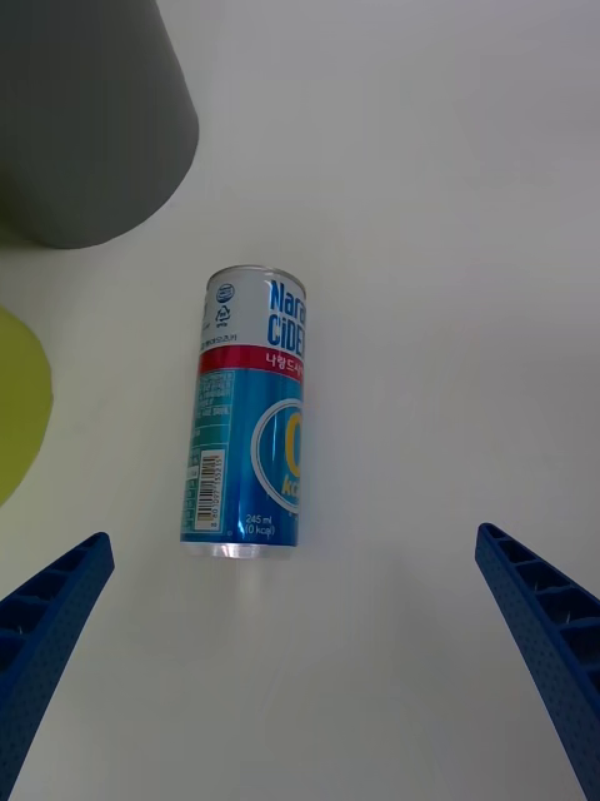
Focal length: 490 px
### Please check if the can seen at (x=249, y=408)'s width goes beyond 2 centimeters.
Yes

